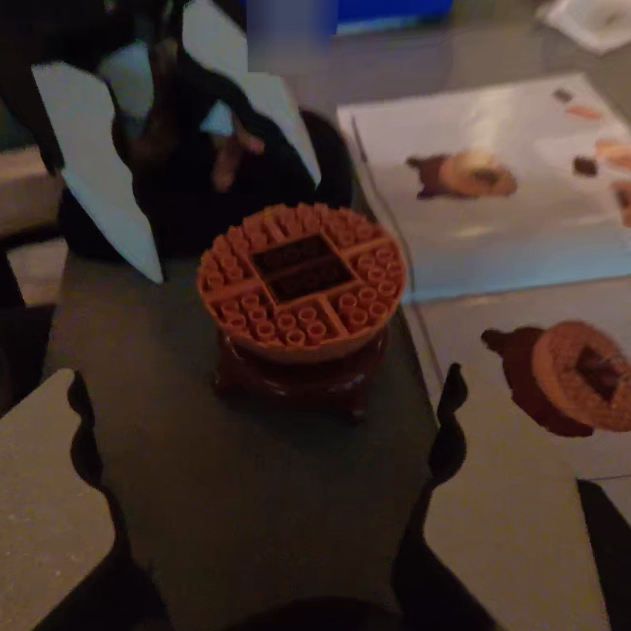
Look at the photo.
Guess how far the spot at column 98, row 355 is from the lens.
A) 22.2 centimeters
B) 52.0 centimeters
C) 14.5 centimeters
D) 34.0 centimeters
A)
distance from camera to the spot at column 416, row 72?
A) 23.2 centimeters
B) 40.0 centimeters
B)
Order the spot at column 83, row 355 and the spot at column 287, row 596 by distance to the camera: which is closest?
A) the spot at column 287, row 596
B) the spot at column 83, row 355
A)
Which has the larger depth value, the spot at column 397, row 324 or the spot at column 369, row 283?
A) the spot at column 369, row 283
B) the spot at column 397, row 324
B)
